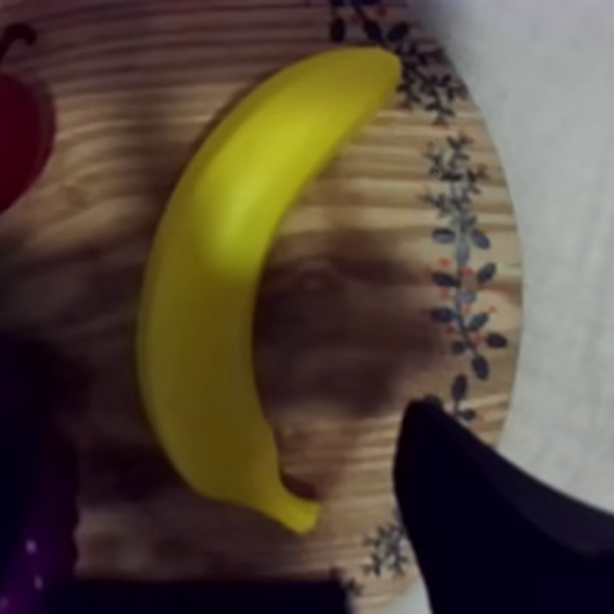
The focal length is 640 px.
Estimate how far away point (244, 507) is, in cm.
21.0
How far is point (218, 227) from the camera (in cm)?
15.7
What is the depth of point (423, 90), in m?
0.177
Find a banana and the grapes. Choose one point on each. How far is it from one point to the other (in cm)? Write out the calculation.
Banana: at (219, 294), depth ~ 16.1 cm
Grapes: at (49, 510), depth ~ 18.3 cm
Gap in the image plane ~ 8.5 cm
Depth gap = 18.3 - 16.1 = 2.2 cm
Straight-line distance = sqrt(gap in the image plane**2 + depth gap**2) = sqrt(8.5**2 + 2.2**2) = 8.8 cm
